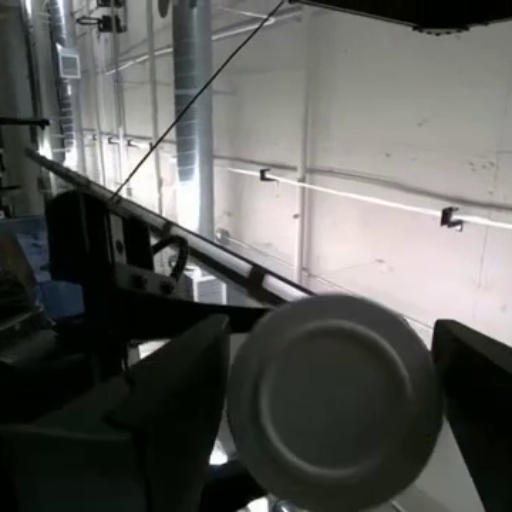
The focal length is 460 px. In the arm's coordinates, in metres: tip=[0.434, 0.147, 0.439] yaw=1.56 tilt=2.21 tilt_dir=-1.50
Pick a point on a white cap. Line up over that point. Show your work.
White cap: at (332, 398)
Going straight down, the gripper lands at: (255, 365)
Error right in the picture: about 0.014 m
Error up in the picture: about 0.005 m (measured parallel to the ground, though from here the point appears below the landing spot)
Picture right, in the arm's axes = (cos(yaw), sin(yaw)) = (cos(1.56), sin(1.56)) = (0.011, 1.000)
Picture up, in the arm's axes = (-sin(yaw), cos(yaw)) = (-1.000, 0.011)
Move = error right * picture right + error up * picture up = 0.014 * (0.011, 1.000) + 0.005 * (-1.000, 0.011) = (-0.005, 0.014) m
Target = tip + move = (0.434, 0.147) + (-0.005, 0.014) = (0.429, 0.161) m
Length of the move = sqrt((-0.005)^2 + 0.014^2) = 0.015 m
Already lined up (within 0.02 m)? 0.015 < 0.02, so yes
